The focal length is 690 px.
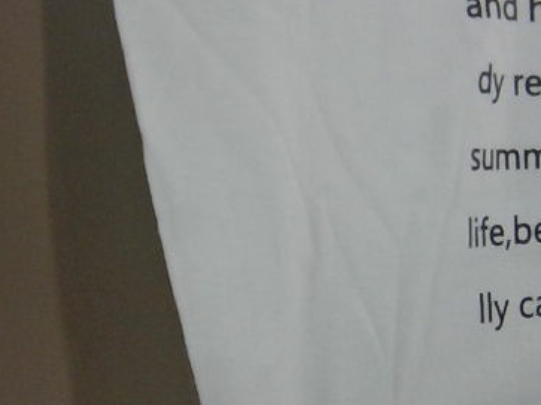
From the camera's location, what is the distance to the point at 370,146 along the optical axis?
0.21m

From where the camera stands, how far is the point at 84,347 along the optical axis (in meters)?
0.20

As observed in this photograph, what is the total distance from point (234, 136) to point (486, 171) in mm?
82

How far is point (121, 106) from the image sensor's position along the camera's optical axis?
7.99 inches

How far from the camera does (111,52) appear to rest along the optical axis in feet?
0.66

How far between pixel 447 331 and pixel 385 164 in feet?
0.18

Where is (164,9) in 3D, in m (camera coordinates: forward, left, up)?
(0.197, 0.030, 0.055)

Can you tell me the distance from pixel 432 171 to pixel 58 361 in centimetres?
12.7

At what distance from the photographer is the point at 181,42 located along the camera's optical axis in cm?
19.7

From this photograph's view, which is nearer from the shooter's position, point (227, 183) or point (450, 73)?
point (227, 183)

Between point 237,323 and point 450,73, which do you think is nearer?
point 237,323

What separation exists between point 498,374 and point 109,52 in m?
0.16

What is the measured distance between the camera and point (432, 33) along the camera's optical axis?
0.708 feet

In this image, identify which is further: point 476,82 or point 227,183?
point 476,82

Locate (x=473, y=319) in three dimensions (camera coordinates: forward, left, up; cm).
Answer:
(22.1, -6.3, -3.7)

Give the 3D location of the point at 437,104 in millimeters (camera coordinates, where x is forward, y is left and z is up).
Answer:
(217, -51, 30)

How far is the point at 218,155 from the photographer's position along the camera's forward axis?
192 mm

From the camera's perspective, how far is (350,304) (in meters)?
0.20

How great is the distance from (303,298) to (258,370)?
24mm

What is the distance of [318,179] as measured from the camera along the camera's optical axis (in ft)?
0.66
